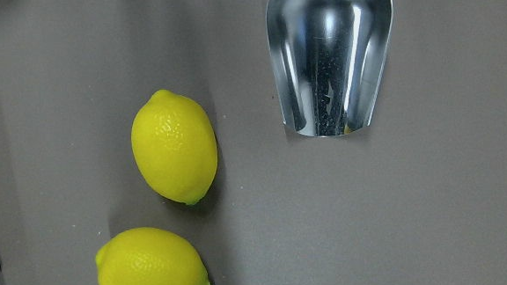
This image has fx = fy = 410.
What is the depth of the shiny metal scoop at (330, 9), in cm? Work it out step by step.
Real size ~ 9.6 cm
Endpoints: (268, 1), (391, 17)
Apparent size = sqrt((391 - 268)**2 + (17 - 1)**2) = 124 px
Depth = focal length * real size / apparent size = 410 * 9.6 / 124 = 31.7 cm
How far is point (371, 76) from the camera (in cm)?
32.4
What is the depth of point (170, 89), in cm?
36.2
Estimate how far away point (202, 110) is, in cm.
32.8
